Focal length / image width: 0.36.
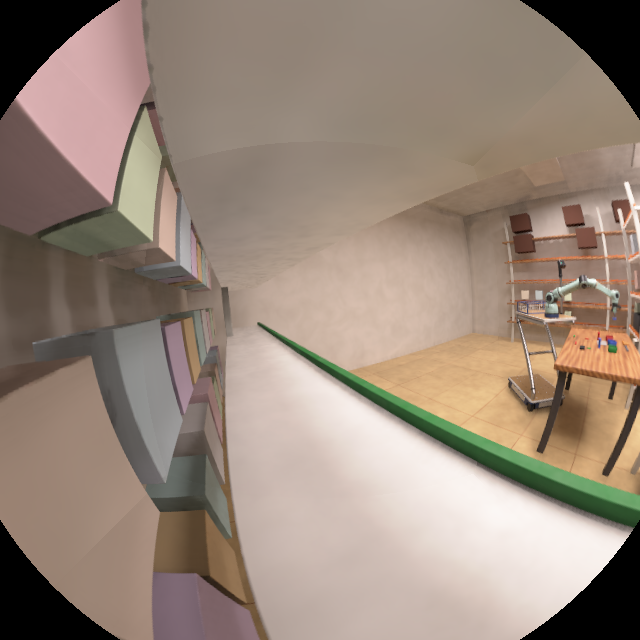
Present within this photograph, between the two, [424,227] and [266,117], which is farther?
[424,227]

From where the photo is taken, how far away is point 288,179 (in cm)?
24.5

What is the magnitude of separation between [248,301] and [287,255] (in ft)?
7.98

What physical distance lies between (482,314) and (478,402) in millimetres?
3953

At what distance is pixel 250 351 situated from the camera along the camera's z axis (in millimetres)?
1205

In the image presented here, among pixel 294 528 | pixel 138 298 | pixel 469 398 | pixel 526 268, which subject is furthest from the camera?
pixel 526 268

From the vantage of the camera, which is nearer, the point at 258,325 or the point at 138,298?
the point at 138,298

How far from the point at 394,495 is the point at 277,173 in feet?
1.43

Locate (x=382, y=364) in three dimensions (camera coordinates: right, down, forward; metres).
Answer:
(1.103, 0.785, 3.857)

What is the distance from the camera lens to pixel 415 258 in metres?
4.20

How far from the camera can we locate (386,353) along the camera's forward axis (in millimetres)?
4038

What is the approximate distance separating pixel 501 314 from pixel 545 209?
280.3 centimetres

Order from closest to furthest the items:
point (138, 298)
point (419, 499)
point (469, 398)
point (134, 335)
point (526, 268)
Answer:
point (419, 499)
point (134, 335)
point (138, 298)
point (469, 398)
point (526, 268)

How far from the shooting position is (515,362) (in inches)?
108.73

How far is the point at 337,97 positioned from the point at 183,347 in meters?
0.68

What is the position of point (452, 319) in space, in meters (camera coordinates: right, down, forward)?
(3.171, -0.012, 4.811)

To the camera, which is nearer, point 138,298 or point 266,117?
point 266,117

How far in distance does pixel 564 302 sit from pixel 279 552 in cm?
559.2

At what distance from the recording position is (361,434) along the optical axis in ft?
1.30

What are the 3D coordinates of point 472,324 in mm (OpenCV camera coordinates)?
(4154, 123, 5234)

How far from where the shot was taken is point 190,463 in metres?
0.49

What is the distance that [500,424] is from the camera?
151.2 cm

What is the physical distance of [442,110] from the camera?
0.11 m
